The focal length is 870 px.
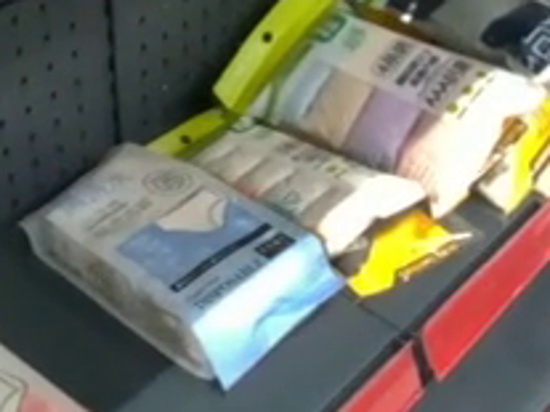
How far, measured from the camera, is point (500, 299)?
0.683 metres

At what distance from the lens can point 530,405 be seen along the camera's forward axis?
1.056m

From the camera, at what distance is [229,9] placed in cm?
78.5

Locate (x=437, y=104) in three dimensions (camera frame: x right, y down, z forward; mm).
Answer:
(123, -77, 691)

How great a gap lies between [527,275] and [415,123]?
0.149 metres

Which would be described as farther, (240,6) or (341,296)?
(240,6)

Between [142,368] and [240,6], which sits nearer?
[142,368]

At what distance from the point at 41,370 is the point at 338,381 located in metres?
0.197

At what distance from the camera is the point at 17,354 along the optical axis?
0.565 meters

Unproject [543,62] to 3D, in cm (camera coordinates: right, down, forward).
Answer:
(20.5, -11.0, 70.2)

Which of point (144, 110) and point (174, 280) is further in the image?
point (144, 110)

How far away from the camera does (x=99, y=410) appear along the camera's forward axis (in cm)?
54.3

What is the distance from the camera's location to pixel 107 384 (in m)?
0.556

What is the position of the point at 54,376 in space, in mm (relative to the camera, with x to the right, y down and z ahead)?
(-145, 113, 557)

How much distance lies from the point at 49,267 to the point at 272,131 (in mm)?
215

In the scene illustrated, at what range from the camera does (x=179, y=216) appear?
619 mm

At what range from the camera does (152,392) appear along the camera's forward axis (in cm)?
55.6

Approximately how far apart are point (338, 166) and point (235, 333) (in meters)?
0.176

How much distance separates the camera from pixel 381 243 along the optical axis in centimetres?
65.5

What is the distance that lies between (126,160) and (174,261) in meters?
0.131

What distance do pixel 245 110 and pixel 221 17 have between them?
3.46 inches
